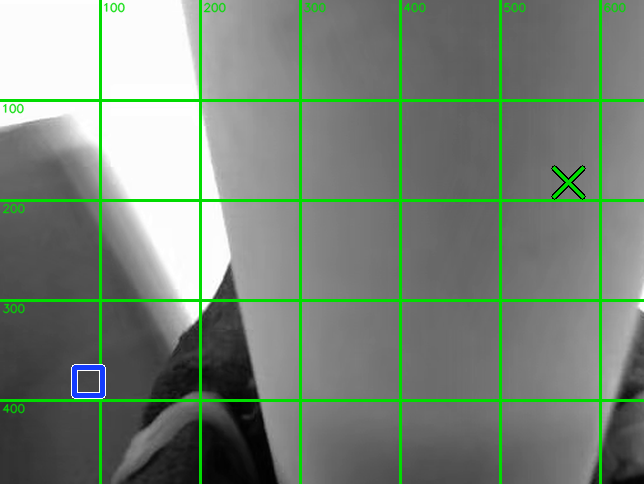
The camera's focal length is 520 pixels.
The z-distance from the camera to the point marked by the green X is 0.050 m.
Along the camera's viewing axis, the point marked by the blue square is 0.202 m out.
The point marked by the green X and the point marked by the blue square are 0.198 m apart.
